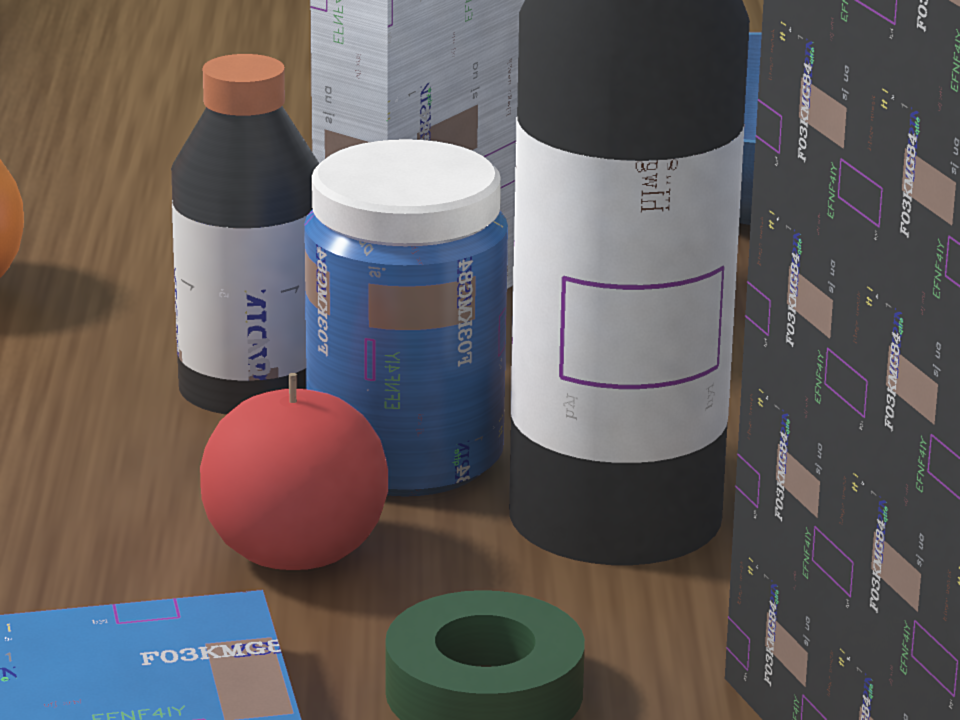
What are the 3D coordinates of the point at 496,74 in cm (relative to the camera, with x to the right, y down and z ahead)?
(0.7, -11.4, 118.4)

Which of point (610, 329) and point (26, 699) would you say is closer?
point (26, 699)

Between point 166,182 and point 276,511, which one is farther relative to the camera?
point 166,182

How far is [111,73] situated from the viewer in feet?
4.79

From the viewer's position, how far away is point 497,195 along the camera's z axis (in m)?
1.04

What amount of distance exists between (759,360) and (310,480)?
170mm

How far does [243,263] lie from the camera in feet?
3.61

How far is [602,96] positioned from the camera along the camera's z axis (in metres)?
0.95

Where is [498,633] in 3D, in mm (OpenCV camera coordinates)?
(6, 88, 960)

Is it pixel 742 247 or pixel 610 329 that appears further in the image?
pixel 742 247

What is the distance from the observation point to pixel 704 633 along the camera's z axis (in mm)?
986

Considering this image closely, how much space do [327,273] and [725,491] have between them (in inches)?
6.55

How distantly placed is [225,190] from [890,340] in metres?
0.34

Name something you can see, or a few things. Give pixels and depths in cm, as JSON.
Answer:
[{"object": "jar", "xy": [411, 304], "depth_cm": 103.1}]

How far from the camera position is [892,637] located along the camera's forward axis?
0.85 meters

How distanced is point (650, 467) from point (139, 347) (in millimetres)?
259

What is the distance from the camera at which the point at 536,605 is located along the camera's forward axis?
964 mm

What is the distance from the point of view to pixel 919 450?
81.6cm
